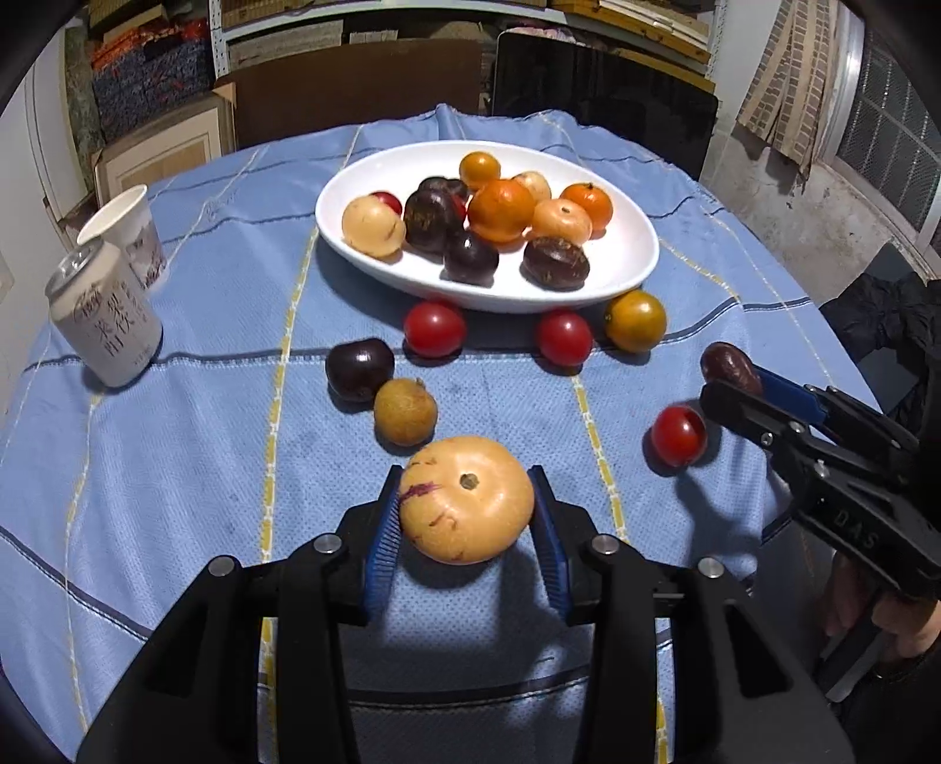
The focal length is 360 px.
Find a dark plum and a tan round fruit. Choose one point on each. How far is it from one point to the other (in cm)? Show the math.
Dark plum: pixel (359, 369), depth ≈ 15.4 cm
Tan round fruit: pixel (468, 507), depth ≈ 9.3 cm
Gap across the image ≈ 6.2 cm
Depth gap = 15.4 - 9.3 = 6.1 cm
Total distance = √(gap across the image² + depth gap²) = √(6.2² + 6.1²) = 8.7 cm
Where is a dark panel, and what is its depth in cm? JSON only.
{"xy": [600, 94], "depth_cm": 168.3}
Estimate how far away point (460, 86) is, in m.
0.891
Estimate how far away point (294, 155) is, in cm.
36.8
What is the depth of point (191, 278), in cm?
21.9
